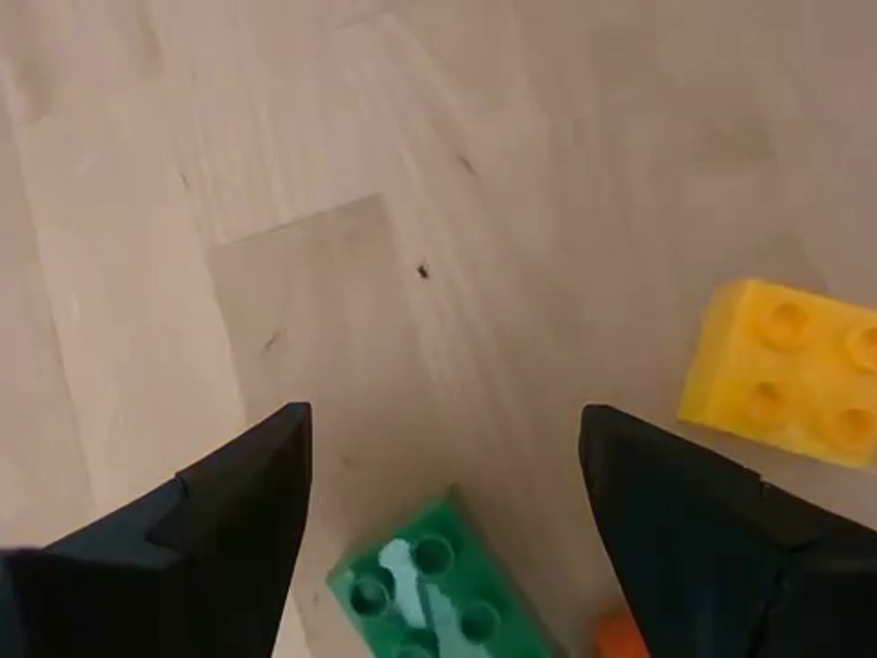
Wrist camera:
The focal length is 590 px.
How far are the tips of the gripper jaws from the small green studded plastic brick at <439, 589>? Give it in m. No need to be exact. Approx. 0.04 m
